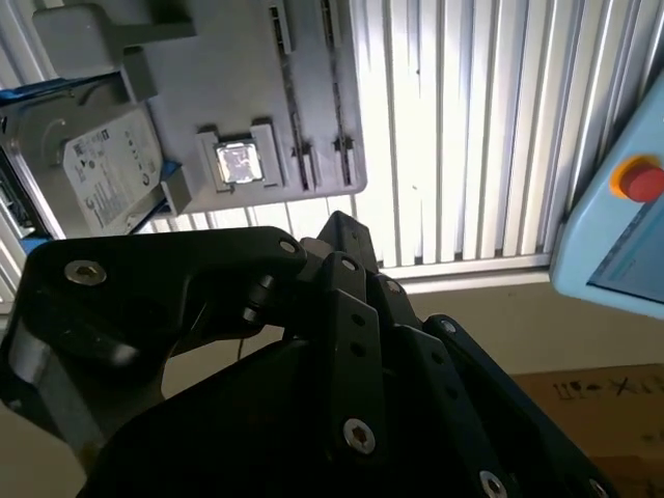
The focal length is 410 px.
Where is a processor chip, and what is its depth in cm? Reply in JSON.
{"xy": [239, 156], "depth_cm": 34.3}
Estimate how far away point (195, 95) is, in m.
0.33
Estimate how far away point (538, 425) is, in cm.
8.4
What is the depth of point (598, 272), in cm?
38.1
